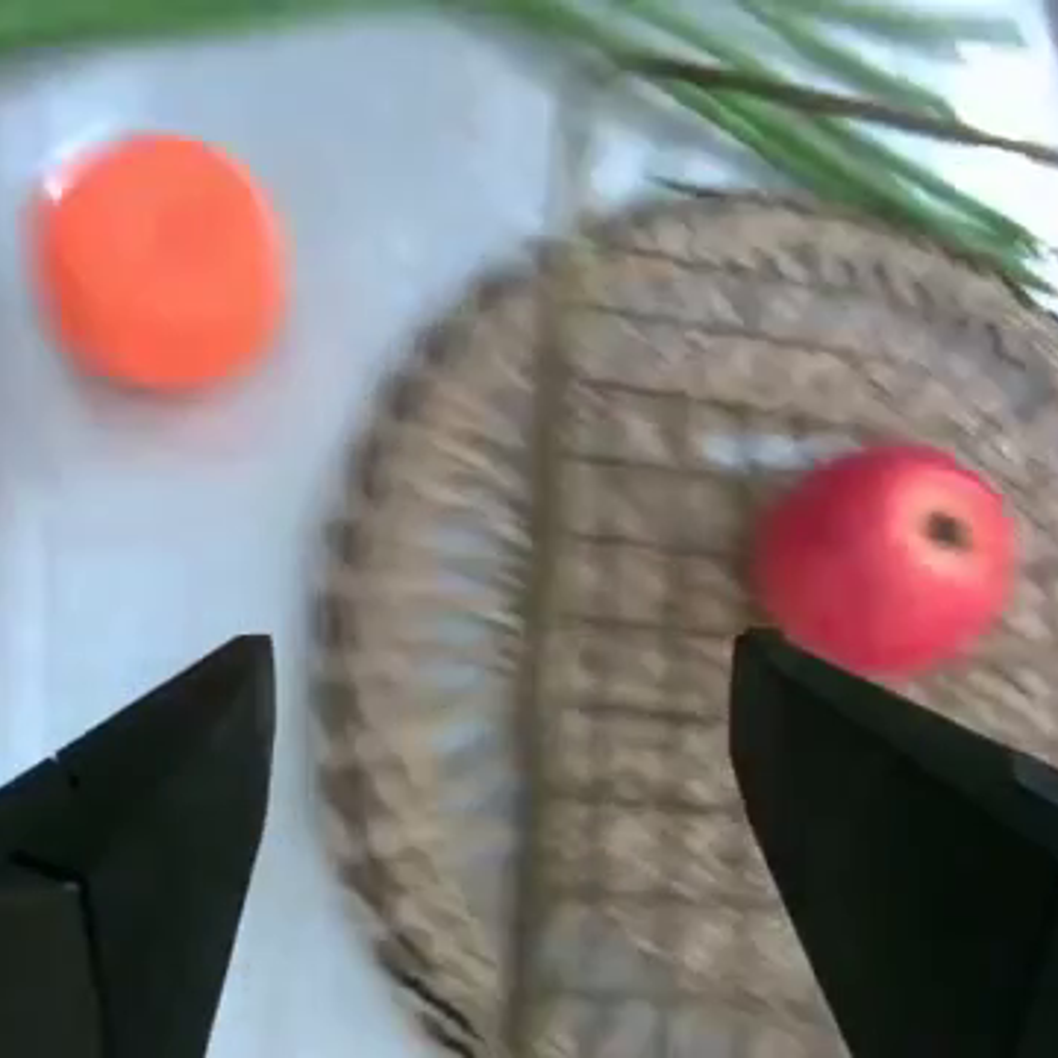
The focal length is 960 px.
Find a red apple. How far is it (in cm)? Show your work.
Location: (886, 539)
Edges: (806, 478), (970, 643)
Apparent span = √((970 − 806)² + (643 − 478)²) = 233 px
Actual span ≈ 6.6 cm
Depth = focal length × actual span ÷ apparent span = 960 × 6.6 ÷ 233 = 27.2 cm
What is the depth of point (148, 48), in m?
0.344
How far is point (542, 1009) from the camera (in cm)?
27.8
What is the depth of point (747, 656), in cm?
10.2
